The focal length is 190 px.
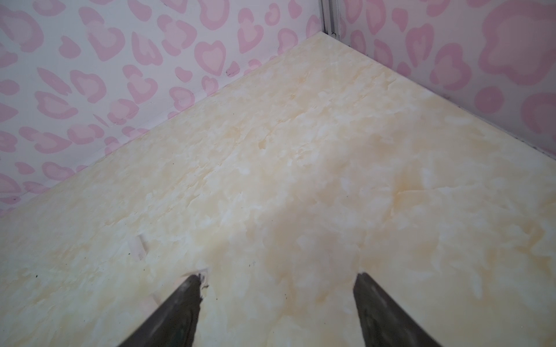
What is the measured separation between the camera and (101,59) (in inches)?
15.88

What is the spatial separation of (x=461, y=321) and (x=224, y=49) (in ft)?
1.850

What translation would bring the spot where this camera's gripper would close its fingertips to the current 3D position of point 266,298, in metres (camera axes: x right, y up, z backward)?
(-0.009, -0.069, -0.104)

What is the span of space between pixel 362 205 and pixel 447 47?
0.876ft

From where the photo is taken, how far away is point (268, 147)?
316 millimetres

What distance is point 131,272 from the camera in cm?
27.1

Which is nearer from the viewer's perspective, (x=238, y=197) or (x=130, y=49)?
(x=238, y=197)

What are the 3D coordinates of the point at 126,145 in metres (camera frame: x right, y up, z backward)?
(-0.373, 0.068, -0.483)

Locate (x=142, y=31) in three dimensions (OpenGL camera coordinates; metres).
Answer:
(-0.273, 0.274, -0.397)

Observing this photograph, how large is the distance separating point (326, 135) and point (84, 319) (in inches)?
15.90

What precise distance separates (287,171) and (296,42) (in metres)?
0.397

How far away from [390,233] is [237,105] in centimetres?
35.2

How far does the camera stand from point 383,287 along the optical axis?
0.173m

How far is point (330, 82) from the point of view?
353mm

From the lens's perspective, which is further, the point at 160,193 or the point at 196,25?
the point at 196,25

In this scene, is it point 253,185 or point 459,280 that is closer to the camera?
point 459,280

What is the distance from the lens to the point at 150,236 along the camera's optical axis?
296mm

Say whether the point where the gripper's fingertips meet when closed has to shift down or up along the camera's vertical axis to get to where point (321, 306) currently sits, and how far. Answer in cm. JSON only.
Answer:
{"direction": "down", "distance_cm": 6.4}

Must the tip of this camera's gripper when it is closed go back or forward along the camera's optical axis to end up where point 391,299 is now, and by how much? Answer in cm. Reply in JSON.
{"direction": "back", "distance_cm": 2.0}

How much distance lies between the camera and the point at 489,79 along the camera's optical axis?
0.254 meters

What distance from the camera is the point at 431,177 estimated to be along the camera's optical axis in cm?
20.9

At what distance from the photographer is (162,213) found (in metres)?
0.313

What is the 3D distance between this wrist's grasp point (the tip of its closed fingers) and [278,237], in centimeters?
13.6

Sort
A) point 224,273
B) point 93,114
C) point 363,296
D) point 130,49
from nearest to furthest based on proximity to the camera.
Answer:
1. point 363,296
2. point 224,273
3. point 130,49
4. point 93,114

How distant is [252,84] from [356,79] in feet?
0.735

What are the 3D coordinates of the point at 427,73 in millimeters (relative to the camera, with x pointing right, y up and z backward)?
(257, 160, -330)

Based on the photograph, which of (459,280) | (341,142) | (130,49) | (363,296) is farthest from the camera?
(130,49)
